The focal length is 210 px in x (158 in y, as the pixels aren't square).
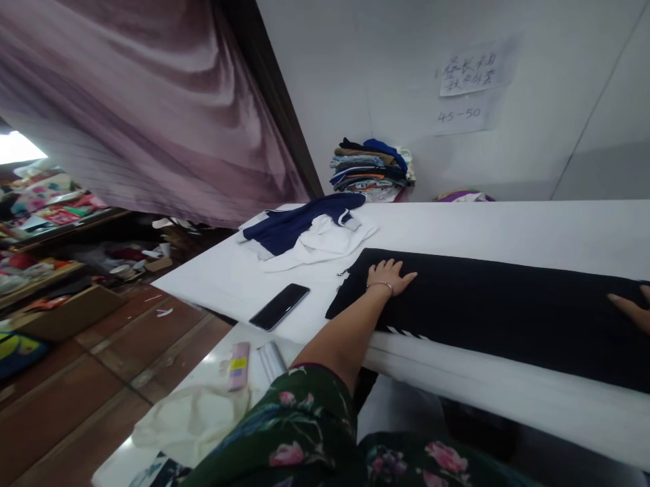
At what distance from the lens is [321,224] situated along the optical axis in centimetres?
77.0

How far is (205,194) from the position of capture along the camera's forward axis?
137.5 cm

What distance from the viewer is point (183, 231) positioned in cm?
224.3

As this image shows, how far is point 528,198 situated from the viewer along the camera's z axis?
1.176 meters

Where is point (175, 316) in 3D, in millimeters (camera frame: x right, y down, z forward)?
(-1190, 777, 1805)

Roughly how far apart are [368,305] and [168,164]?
139.4cm

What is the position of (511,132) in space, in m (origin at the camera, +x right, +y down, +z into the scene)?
(0.937, -0.738, 0.972)

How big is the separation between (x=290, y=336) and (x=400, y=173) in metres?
1.157

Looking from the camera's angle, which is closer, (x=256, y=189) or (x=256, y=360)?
(x=256, y=360)

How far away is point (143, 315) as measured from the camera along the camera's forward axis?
6.378 ft

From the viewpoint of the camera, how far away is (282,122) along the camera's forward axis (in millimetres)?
1819

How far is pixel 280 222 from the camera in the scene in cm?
90.0

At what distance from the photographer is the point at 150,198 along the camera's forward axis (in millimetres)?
1073

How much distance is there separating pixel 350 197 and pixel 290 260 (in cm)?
55.1

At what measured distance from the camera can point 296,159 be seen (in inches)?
80.28

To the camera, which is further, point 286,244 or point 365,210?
point 365,210

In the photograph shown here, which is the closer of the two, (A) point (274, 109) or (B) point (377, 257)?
(B) point (377, 257)

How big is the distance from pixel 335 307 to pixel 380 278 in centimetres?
13.7

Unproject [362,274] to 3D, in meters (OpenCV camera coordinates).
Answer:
(0.103, 0.108, 0.556)

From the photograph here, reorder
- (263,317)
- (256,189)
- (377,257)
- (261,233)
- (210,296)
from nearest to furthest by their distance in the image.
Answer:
(263,317) < (377,257) < (210,296) < (261,233) < (256,189)

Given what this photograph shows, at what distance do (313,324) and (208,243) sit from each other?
2.185m

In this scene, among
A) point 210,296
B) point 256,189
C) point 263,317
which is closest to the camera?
point 263,317

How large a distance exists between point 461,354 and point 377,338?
144 millimetres
